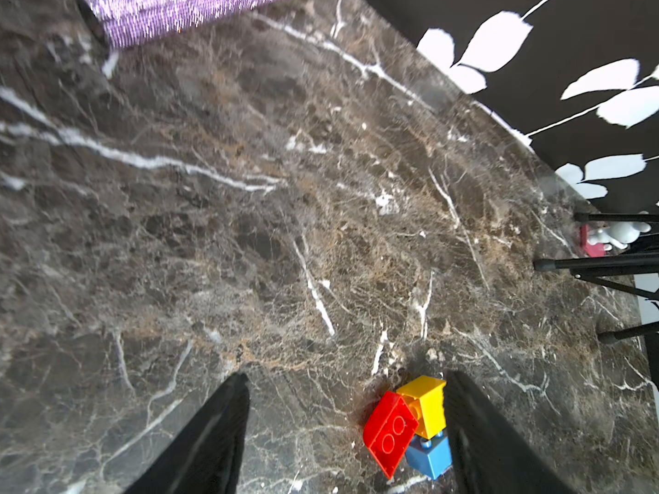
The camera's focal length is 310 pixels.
Q1. How far does the hand need to go straight ahead to be even with the yellow brick at 421,393? (Unit: cm)
A1. Approximately 11.5 cm.

Q2. where's the small red plastic brick at 391,427 from the tool tip, lateral vertical and depth
(Unit: cm)
A2. Move the gripper 4.1 cm right, 18.1 cm down and 9.1 cm forward.

Q3. Tell me the distance from the viewpoint to the blue brick at 428,454. (Unit: cm)
A3. About 25.9 cm.

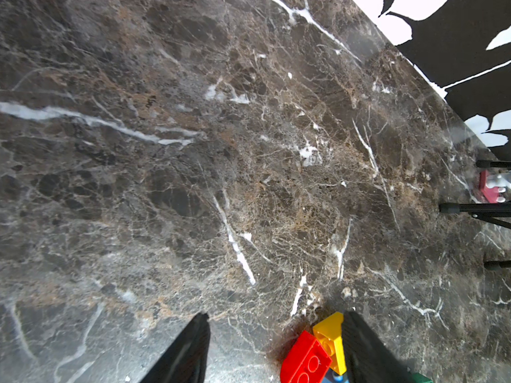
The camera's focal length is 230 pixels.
Q4. How far does the hand need to go straight ahead to be even with the yellow brick at 328,329? (Unit: cm)
A4. Approximately 8.5 cm.

Q5. where's the small red plastic brick at 306,365 from the tool tip, lateral vertical and depth
(Unit: cm)
A5. Move the gripper 3.1 cm right, 13.5 cm down and 5.5 cm forward.

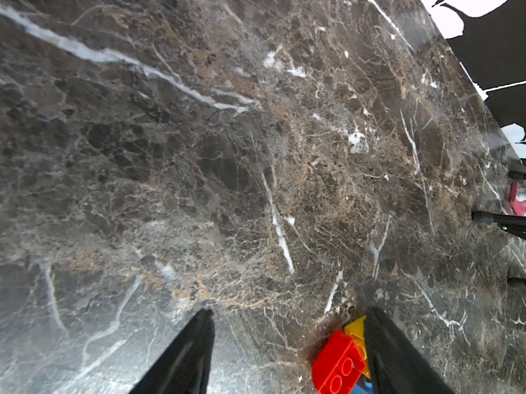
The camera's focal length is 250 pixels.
Q6. How far does the hand need to go straight ahead to be even with the small red plastic brick at 338,367? (Unit: cm)
A6. Approximately 5.9 cm.

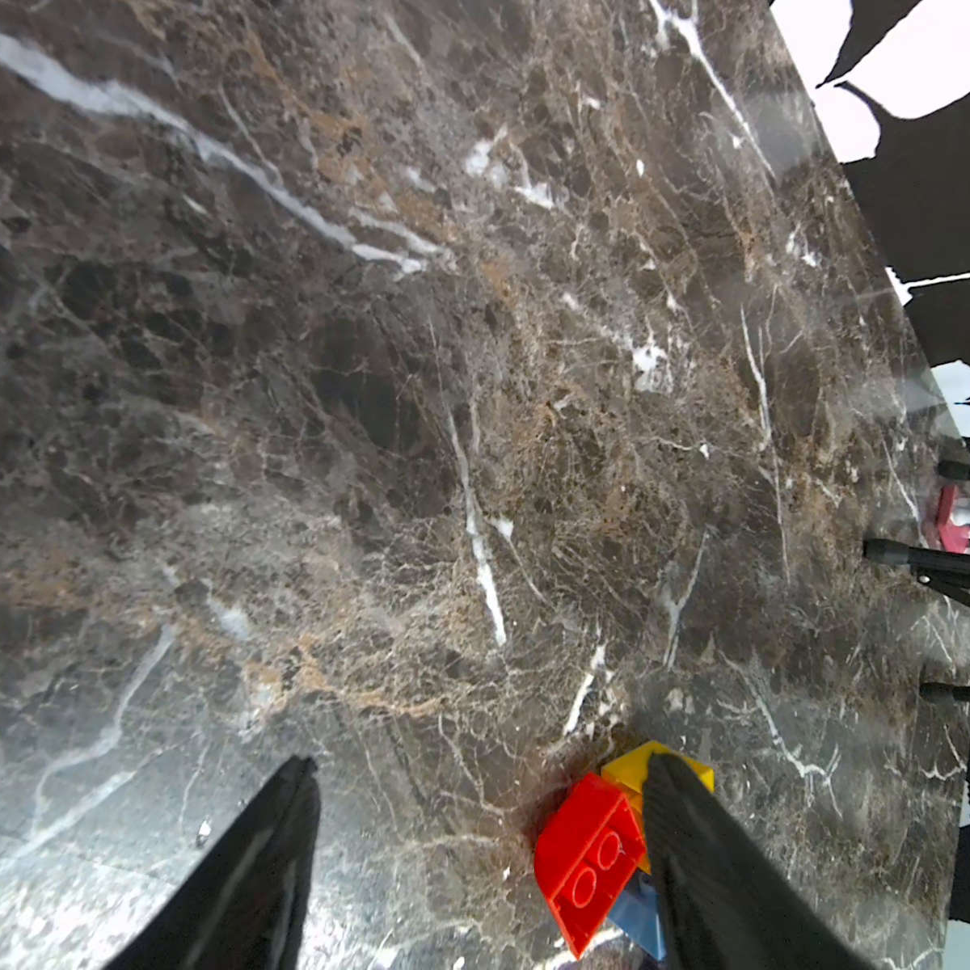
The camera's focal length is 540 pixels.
Q7. How far does the hand need to go straight ahead to be even with the small red plastic brick at 592,846? (Unit: cm)
A7. Approximately 6.4 cm.

